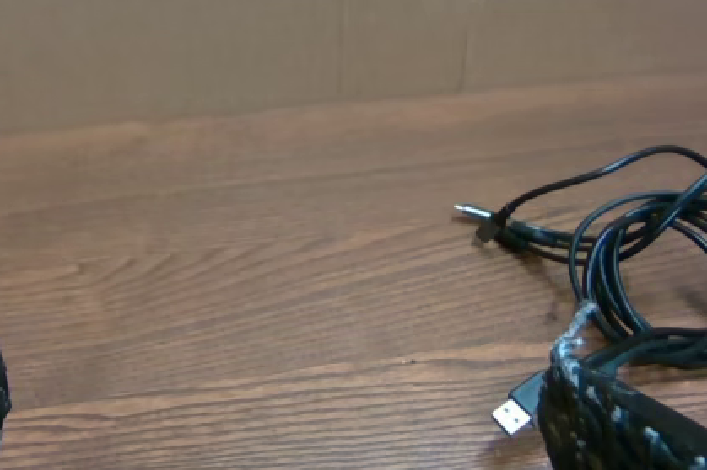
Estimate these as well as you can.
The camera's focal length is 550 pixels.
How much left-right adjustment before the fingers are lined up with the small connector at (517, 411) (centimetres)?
right: 10.6
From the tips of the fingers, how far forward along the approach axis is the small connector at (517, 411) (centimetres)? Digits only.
10.2
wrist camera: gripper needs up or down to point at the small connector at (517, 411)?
down
